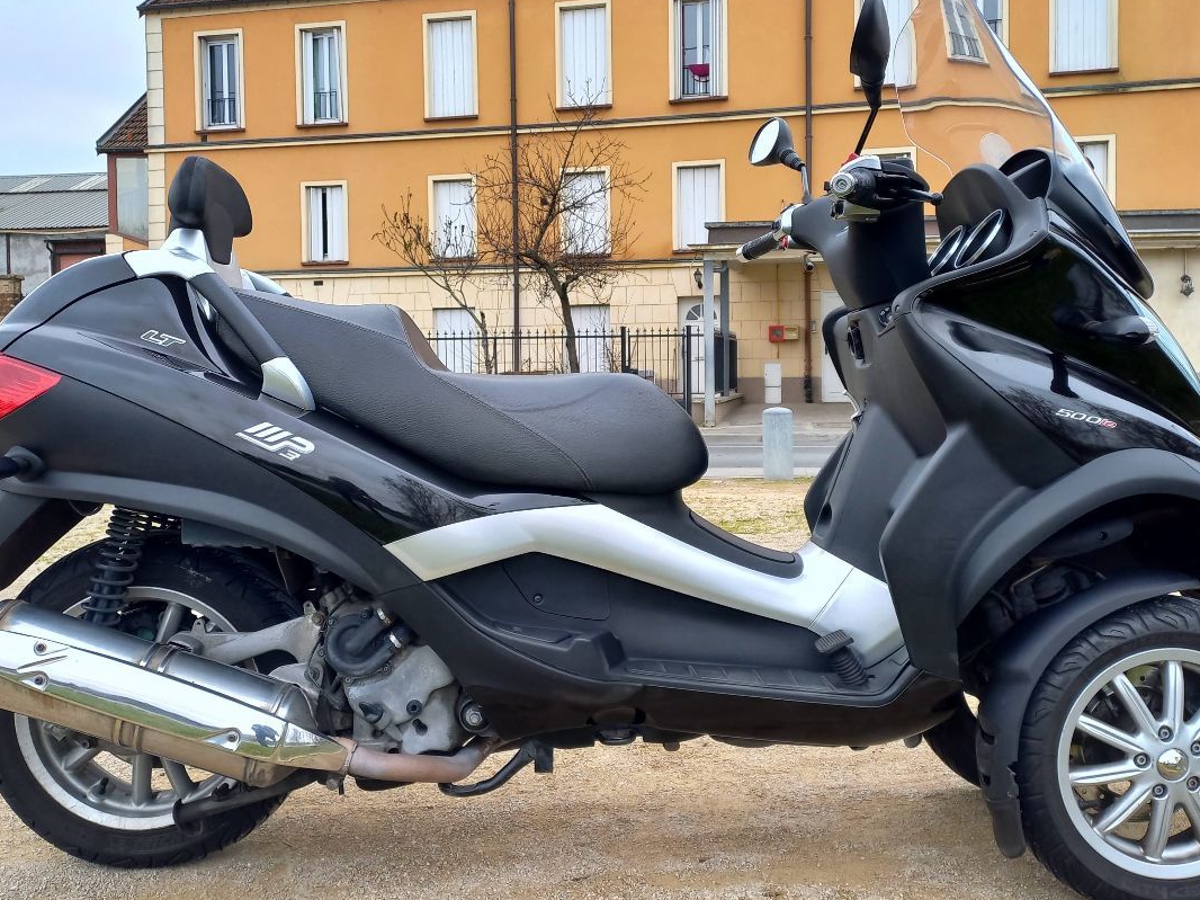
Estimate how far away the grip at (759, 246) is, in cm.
205.5
